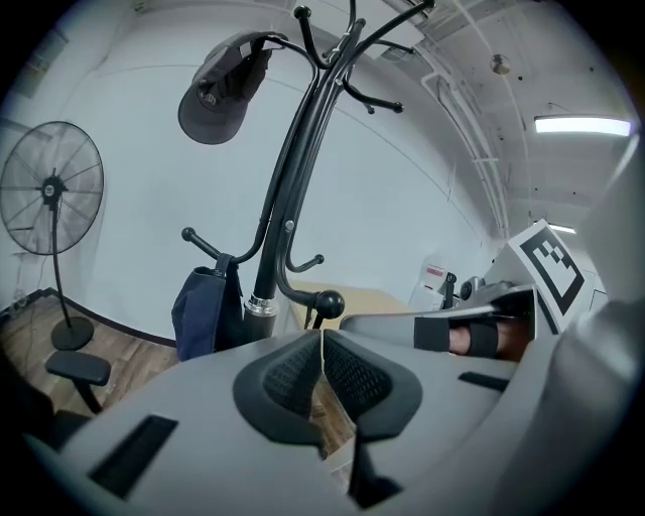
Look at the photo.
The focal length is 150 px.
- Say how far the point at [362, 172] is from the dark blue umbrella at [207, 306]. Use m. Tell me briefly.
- Around 1.355 m, point to point.
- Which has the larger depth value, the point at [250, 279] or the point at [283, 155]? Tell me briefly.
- The more distant is the point at [250, 279].
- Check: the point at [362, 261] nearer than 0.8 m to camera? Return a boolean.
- False
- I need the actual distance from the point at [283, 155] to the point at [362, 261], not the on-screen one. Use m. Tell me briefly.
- It comes to 1.260 m.
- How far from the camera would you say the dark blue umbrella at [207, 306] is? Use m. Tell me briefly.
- Looks like 0.178 m.
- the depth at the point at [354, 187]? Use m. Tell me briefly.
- I'd say 1.172 m.
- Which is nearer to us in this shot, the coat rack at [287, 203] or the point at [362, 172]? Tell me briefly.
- That's the coat rack at [287, 203].
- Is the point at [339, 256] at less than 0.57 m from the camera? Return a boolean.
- False
